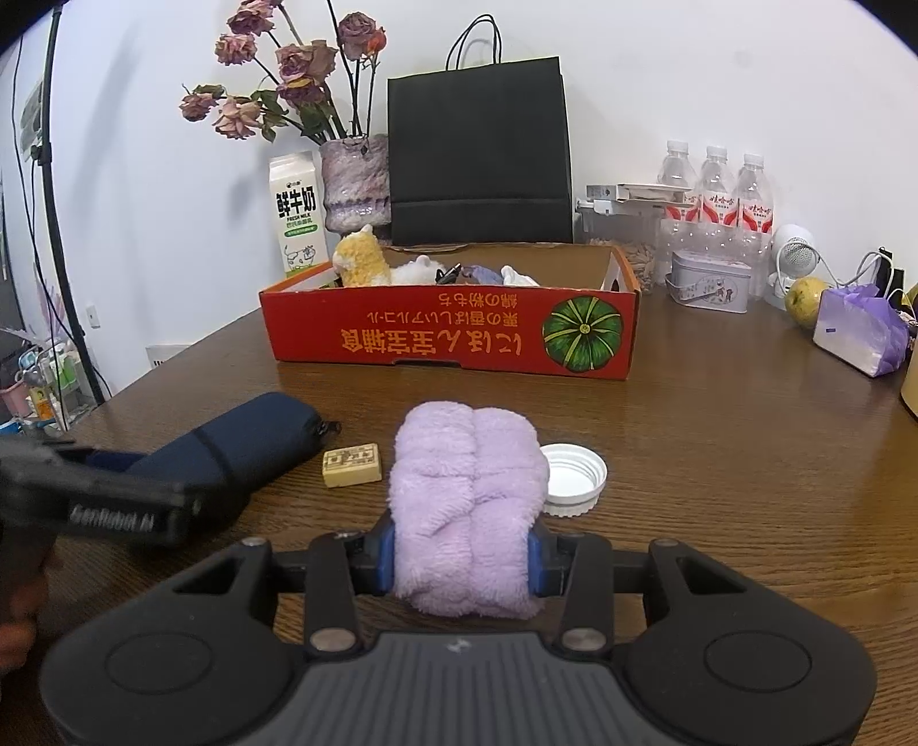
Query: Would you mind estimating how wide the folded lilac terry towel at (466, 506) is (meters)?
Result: 0.043 m.
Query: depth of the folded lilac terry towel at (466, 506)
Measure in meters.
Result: 0.120 m.
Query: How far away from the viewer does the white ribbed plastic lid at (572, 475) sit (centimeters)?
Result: 19.5 cm.
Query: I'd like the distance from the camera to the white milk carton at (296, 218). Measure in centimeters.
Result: 55.5 cm.
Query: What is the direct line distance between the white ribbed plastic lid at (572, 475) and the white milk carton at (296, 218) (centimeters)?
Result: 56.6 cm.
